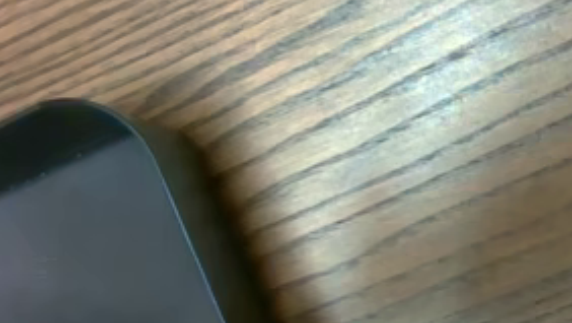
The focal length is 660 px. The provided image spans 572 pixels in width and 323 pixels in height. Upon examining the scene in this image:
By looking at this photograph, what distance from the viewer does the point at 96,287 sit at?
22.6 cm

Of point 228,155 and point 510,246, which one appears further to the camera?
point 228,155

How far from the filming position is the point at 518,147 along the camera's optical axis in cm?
18.5

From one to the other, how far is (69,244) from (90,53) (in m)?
0.061

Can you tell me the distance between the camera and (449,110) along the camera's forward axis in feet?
0.625

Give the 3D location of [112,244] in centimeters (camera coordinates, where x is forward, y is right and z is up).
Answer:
(22.3, -5.5, -2.7)

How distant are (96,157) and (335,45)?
8.4 centimetres

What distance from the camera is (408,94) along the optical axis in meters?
0.194

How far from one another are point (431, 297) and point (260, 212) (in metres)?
0.059

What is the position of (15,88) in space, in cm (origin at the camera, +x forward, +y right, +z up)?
(23.2, -8.5, 2.2)

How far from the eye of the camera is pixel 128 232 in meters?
0.221

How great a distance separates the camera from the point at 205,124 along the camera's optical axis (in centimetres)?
21.4

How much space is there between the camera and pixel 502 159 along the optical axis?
0.187 metres

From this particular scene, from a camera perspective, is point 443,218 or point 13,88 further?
point 13,88

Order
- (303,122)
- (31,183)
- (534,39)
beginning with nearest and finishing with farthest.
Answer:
(534,39), (303,122), (31,183)

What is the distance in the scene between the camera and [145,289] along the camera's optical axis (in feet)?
0.726

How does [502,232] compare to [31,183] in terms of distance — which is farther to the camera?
[31,183]

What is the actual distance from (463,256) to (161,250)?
9.6 cm

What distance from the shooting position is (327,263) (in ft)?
0.673

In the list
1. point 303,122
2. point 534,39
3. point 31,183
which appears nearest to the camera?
point 534,39

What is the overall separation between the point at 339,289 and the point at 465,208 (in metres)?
0.047

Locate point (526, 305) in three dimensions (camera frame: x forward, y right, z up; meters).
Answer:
(0.187, 0.072, -0.043)

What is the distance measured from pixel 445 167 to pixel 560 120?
0.036 metres
